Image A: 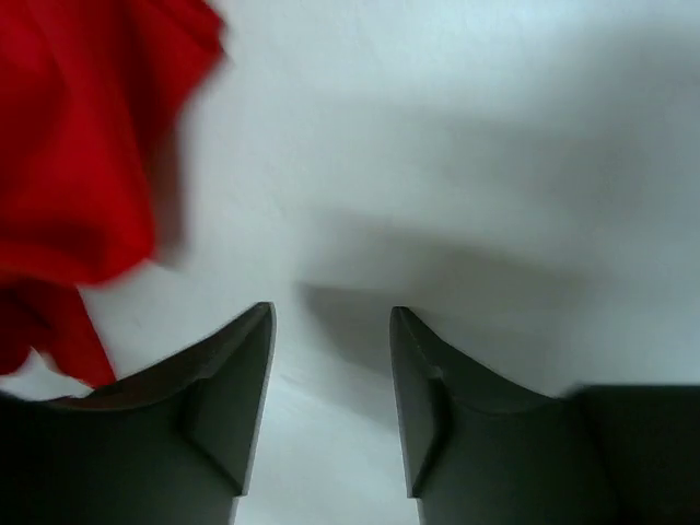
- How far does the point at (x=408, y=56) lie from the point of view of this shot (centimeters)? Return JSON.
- {"estimate_cm": 11.1}
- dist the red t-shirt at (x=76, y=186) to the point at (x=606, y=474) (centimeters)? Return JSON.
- {"estimate_cm": 20.8}
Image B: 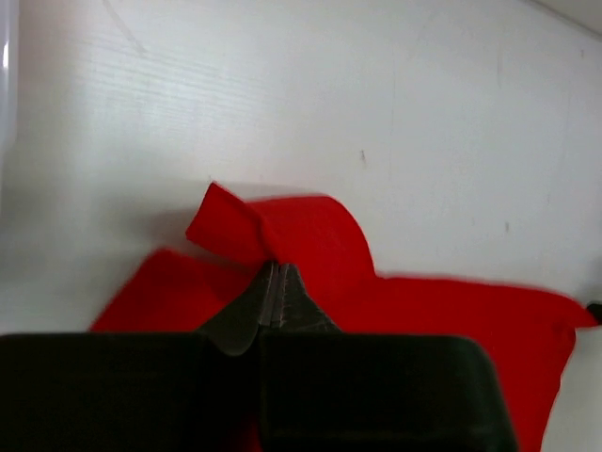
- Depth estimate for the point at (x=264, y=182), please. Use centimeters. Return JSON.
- {"estimate_cm": 27.1}
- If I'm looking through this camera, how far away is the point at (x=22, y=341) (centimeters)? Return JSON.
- {"estimate_cm": 3.4}
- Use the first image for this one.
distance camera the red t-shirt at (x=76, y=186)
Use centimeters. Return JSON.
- {"estimate_cm": 18.1}
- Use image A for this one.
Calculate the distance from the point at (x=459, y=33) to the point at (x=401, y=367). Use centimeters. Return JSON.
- {"estimate_cm": 9.0}
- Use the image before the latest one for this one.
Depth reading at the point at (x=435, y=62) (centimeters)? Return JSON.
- {"estimate_cm": 10.9}
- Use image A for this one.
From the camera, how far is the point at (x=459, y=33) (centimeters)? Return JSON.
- {"estimate_cm": 10.3}
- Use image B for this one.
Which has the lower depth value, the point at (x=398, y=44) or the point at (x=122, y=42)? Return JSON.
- {"estimate": "point at (x=122, y=42)"}
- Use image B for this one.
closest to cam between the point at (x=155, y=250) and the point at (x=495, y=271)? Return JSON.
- {"estimate": "point at (x=155, y=250)"}
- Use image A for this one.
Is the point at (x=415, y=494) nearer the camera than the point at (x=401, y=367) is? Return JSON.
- {"estimate": true}
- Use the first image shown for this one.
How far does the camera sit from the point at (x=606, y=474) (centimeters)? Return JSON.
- {"estimate_cm": 3.3}
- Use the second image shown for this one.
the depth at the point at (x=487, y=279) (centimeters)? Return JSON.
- {"estimate_cm": 40.0}
